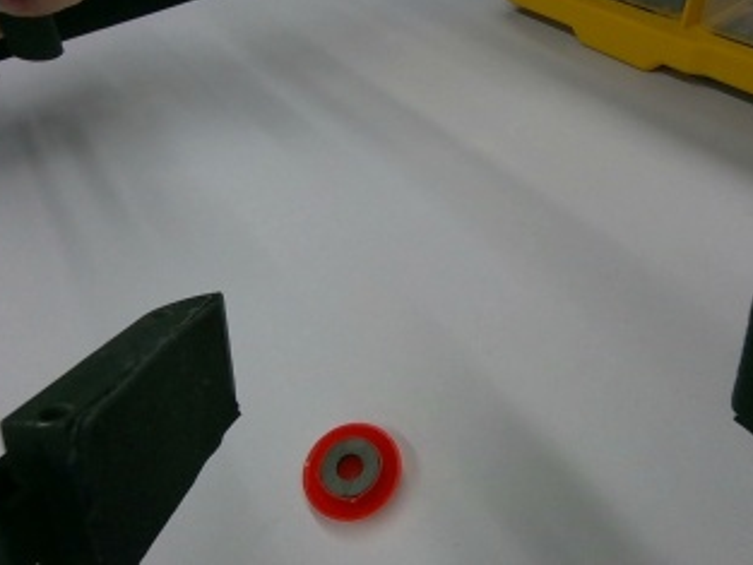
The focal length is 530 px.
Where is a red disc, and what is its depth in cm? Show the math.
Location: (352, 506)
Edge pixels: (304, 472), (400, 472)
Apparent size = 400 − 304 = 96 px
Physical size ≈ 2.9 cm
Depth = focal length × physical size ÷ apparent size = 530 × 2.9 ÷ 96 = 16.0 cm
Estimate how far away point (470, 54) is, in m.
0.32
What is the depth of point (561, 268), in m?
0.20
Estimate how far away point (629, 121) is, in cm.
26.1
